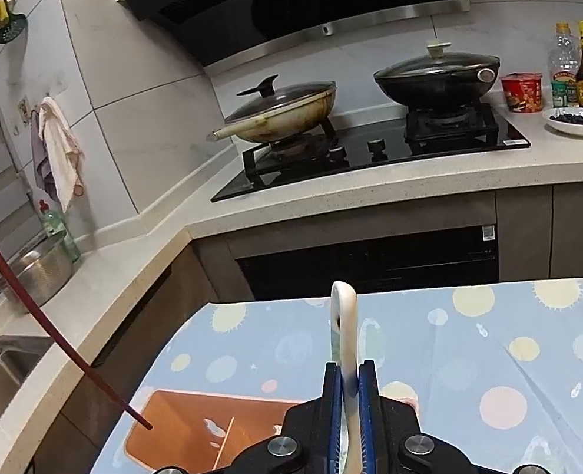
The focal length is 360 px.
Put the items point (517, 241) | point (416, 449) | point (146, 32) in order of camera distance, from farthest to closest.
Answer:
point (146, 32) → point (517, 241) → point (416, 449)

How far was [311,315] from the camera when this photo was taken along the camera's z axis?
0.473m

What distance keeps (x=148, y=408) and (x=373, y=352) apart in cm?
25.6

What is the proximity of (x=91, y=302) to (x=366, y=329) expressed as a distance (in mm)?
569

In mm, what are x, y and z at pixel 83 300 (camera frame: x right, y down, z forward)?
(-459, 121, 698)

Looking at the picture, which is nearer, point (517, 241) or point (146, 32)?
point (517, 241)

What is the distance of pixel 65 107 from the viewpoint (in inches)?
31.30

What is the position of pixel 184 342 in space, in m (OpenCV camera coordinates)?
(-0.171, 0.157, 0.534)

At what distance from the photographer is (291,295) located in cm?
89.3

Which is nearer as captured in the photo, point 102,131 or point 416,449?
point 416,449

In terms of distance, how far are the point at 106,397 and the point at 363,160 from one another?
72.4 centimetres

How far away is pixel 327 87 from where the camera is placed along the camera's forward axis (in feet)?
2.994

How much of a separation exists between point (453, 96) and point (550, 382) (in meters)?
0.687

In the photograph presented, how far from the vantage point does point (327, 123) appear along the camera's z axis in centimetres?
105.7

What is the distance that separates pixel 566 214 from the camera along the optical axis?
573 millimetres

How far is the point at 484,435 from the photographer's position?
0.829ft

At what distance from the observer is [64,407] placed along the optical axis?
48.0 cm

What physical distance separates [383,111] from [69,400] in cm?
116.6

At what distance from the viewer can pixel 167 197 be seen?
3.270 ft

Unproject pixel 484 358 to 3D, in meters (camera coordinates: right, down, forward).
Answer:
(0.198, 0.123, 0.325)

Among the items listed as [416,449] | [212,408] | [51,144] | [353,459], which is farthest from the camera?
[51,144]

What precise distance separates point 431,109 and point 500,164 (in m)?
0.302

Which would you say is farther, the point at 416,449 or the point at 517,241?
the point at 517,241
